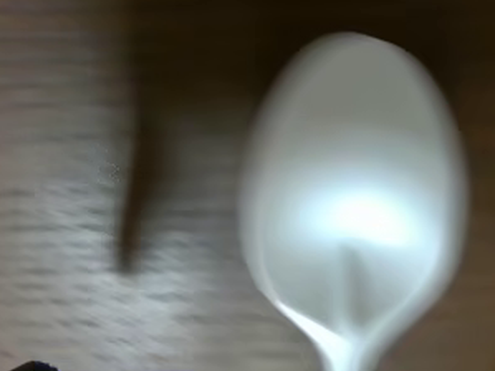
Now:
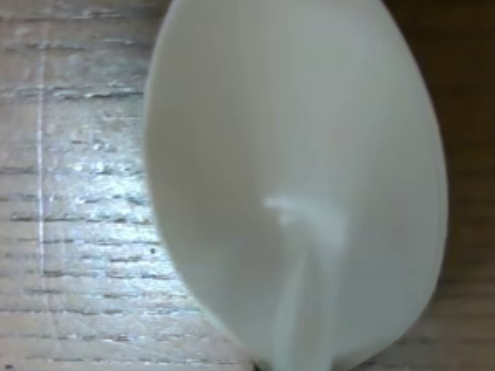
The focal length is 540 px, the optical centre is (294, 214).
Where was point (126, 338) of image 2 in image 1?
[96, 325]
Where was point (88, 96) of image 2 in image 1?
[64, 137]
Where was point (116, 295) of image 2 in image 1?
[88, 289]
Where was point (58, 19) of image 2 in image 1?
[43, 84]
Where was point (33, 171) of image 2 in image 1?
[25, 193]
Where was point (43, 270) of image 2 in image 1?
[32, 270]
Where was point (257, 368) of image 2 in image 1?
on the gripper
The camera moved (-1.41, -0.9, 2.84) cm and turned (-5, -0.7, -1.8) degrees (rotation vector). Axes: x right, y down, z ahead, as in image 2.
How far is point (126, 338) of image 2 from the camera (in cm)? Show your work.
In image 1: (96, 325)
Lens distortion: small
Corrected for the turn = (96, 325) rotated by (5, 0.7, 1.8) degrees = (103, 270)
Shift in y = 270 − 338 = -68 px
Pixels from centre = 270 − 214 = 56 px
Depth = (focal length × move down − pixels from centre × move ahead) ÷ shift = (540 × (-0.9) − 56 × 2.84) ÷ (-68) = (-486 − 159.04) ÷ (-68) = -645.04 ÷ (-68) = 9.5 cm
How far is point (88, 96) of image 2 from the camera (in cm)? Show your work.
In image 1: (64, 137)
Lens distortion: small
Corrected for the turn = (64, 137) rotated by (5, 0.7, 1.8) degrees = (71, 81)
Shift in x = 71 − 88 = -17 px
Pixels from centre = 71 − 294 = -223 px
Depth = (focal length × move right − pixels from centre × move ahead) ÷ shift = (540 × (-1.41) − (-223) × 2.84) ÷ (-17) = (-761.4 − (-633.32)) ÷ (-17) = -128.08 ÷ (-17) = 7.5 cm
